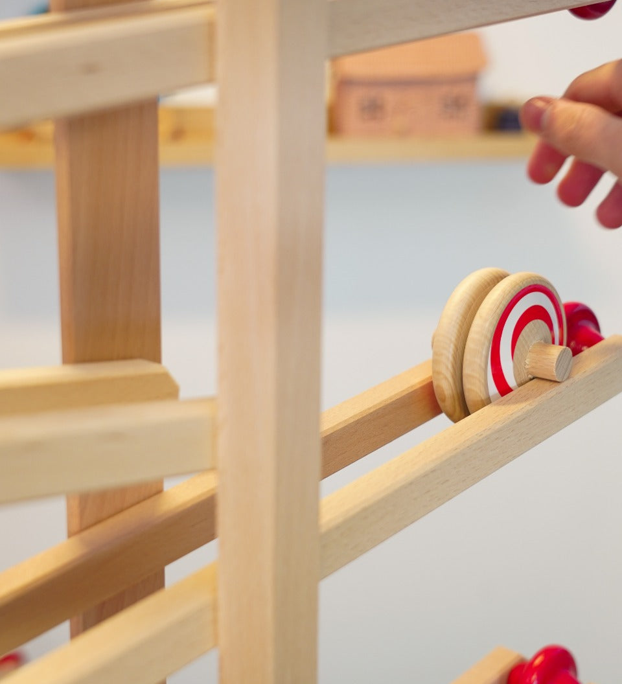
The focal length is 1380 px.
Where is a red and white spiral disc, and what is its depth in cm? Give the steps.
Location: (506, 333)
Edge pixels: (466, 403), (543, 278)
Span in pixels = sqrt((543 - 466)^2 + (403 - 278)^2) = 147 px
True span ≈ 6.0 cm
Distance = focal length * true span / span in pixels = 1380 * 6.0 / 147 = 56.3 cm
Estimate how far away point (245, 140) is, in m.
0.415
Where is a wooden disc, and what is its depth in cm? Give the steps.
Location: (458, 339)
Edge pixels: (442, 410), (475, 271)
Span in pixels = sqrt((475 - 442)^2 + (410 - 271)^2) = 143 px
True span ≈ 5.9 cm
Distance = focal length * true span / span in pixels = 1380 * 5.9 / 143 = 56.9 cm
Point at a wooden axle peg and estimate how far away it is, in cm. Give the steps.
Location: (549, 362)
Edge pixels: (525, 358), (571, 365)
Span in pixels = sqrt((571 - 525)^2 + (365 - 358)^2) = 47 px
True span ≈ 1.9 cm
Distance = focal length * true span / span in pixels = 1380 * 1.9 / 47 = 55.8 cm
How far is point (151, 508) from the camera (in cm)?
53.1
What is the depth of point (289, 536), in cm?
44.1
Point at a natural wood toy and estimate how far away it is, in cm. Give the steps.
Location: (504, 338)
Edge pixels: (433, 375), (576, 302)
Span in pixels = sqrt((576 - 433)^2 + (375 - 302)^2) = 161 px
True span ≈ 6.6 cm
Distance = focal length * true span / span in pixels = 1380 * 6.6 / 161 = 56.6 cm
